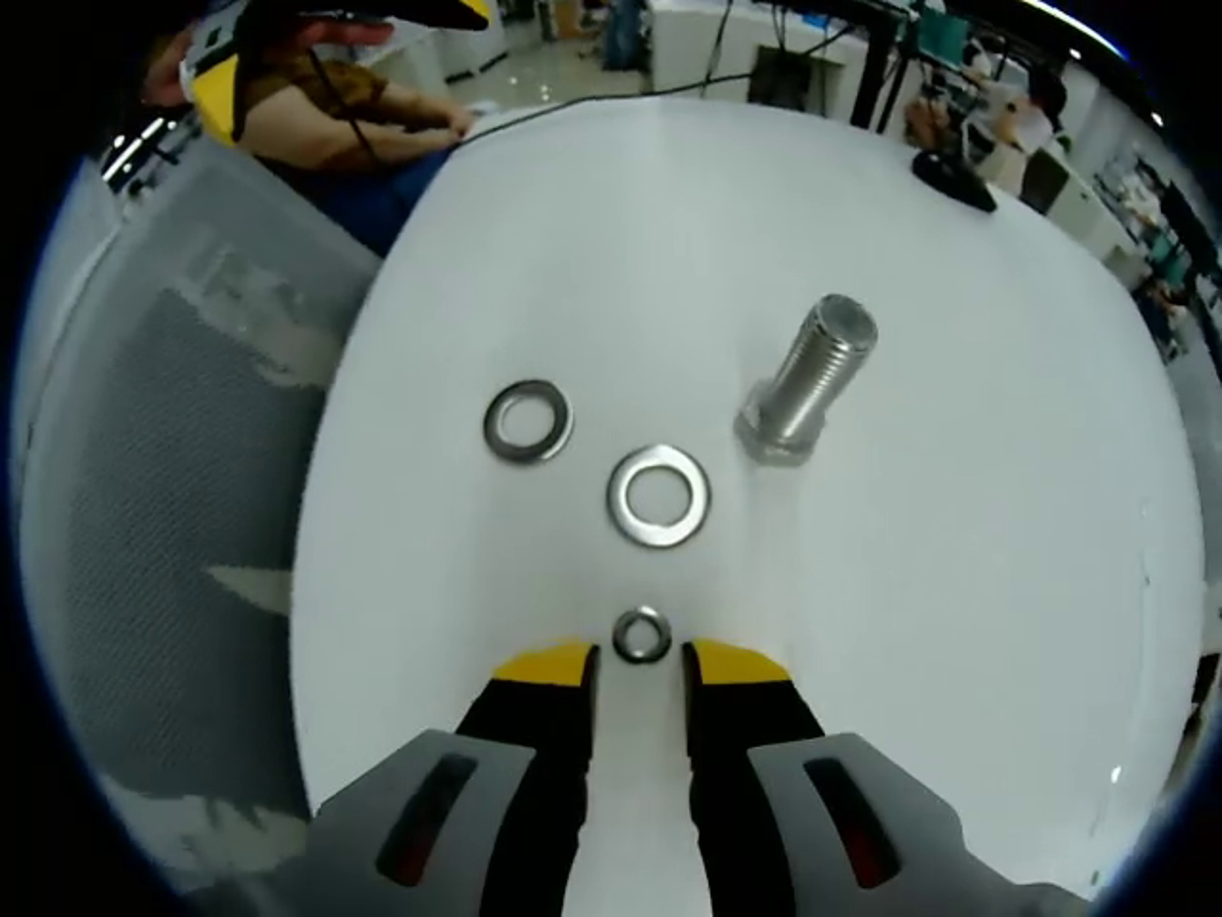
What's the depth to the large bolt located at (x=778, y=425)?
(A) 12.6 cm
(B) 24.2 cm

(A)

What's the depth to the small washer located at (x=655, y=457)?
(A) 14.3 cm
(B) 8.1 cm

(A)

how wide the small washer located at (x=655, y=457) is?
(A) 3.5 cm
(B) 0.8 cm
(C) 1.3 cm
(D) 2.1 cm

(A)

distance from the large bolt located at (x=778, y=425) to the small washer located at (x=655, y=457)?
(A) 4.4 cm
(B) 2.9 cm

(A)

